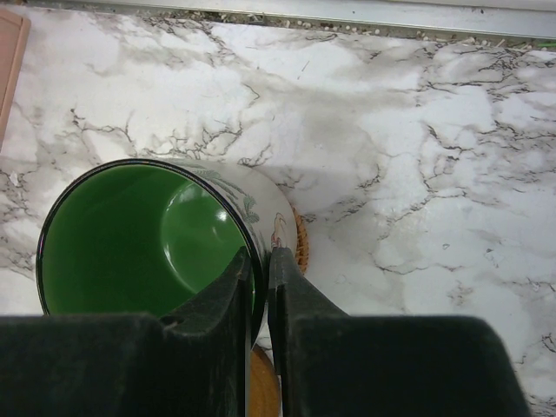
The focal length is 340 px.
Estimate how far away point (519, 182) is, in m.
0.213
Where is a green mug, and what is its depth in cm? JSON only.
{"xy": [140, 234], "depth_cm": 18.5}
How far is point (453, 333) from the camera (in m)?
0.034
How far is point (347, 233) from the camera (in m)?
0.238
